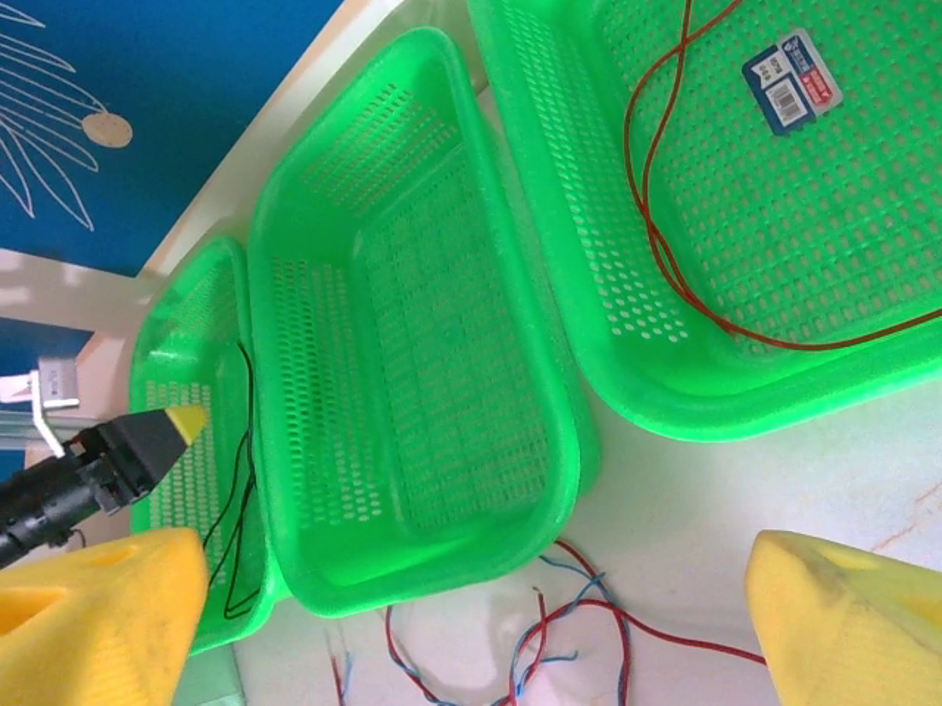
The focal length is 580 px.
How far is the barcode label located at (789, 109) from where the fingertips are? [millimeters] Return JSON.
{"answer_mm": 326}
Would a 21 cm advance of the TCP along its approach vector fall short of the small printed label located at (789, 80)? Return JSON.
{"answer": true}
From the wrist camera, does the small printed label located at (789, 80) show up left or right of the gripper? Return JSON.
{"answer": "right"}
